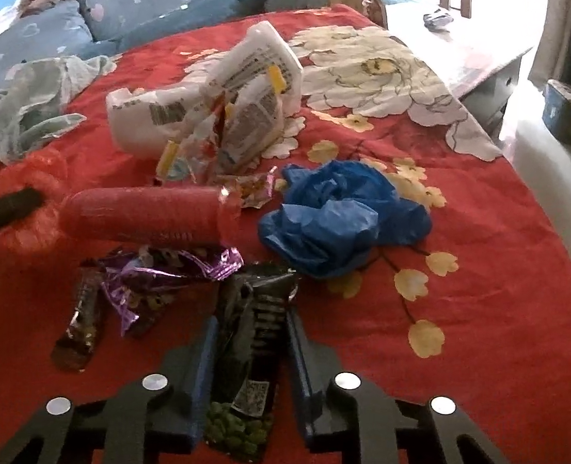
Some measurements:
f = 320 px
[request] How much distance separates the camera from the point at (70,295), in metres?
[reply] Estimated at 0.153m.
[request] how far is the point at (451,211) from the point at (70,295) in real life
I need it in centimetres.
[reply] Best guess: 22.4cm.
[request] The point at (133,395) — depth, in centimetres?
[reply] The point at (133,395) sits about 6.5cm away.
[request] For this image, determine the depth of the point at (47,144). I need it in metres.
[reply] Its depth is about 0.307m.
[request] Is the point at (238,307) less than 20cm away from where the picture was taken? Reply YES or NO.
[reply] YES
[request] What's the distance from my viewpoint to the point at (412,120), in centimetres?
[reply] It's roughly 22.7cm from the lens.
